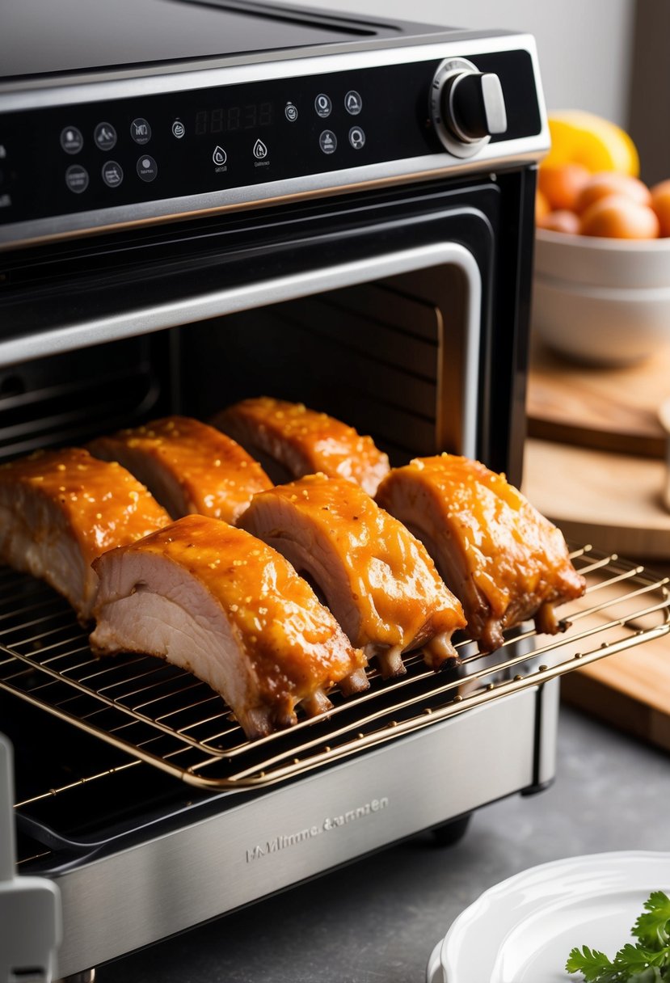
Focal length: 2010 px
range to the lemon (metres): 1.461
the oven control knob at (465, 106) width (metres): 0.043
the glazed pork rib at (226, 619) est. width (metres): 0.062
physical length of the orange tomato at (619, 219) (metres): 0.051
